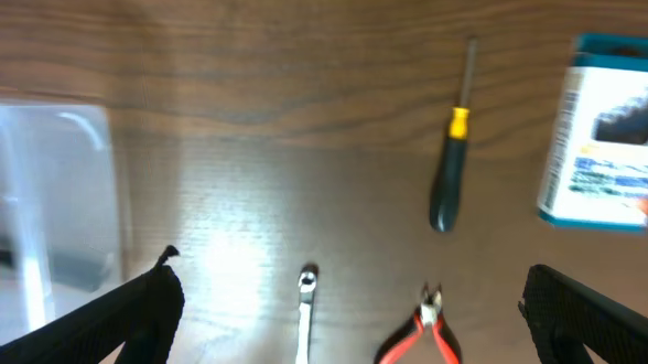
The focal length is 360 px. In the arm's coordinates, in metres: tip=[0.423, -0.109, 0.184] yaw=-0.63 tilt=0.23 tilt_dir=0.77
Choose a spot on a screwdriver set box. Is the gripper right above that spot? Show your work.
Screwdriver set box: pixel (628, 86)
Where the gripper would land: (340, 158)
Offset right in the picture ≈ 0.207 m
Offset up in the picture ≈ 0.058 m
Picture right, in the arm's axes = (cos(yaw), sin(yaw)) = (cos(-0.63), sin(-0.63)) = (0.808, -0.589)
Picture up, in the arm's axes = (-sin(yaw), cos(yaw)) = (0.589, 0.808)
Move = offset right × picture right + offset up × picture up = 0.207 × (0.808, -0.589) + 0.058 × (0.589, 0.808) = (0.201, -0.075) m
Target = tip + move = (0.423, -0.109) + (0.201, -0.075) = (0.624, -0.184) m
Distance to move = √(0.201² + (-0.075)²) = 0.215 m
Lined up (within 0.02 m)? 0.215 ≥ 0.02, so no
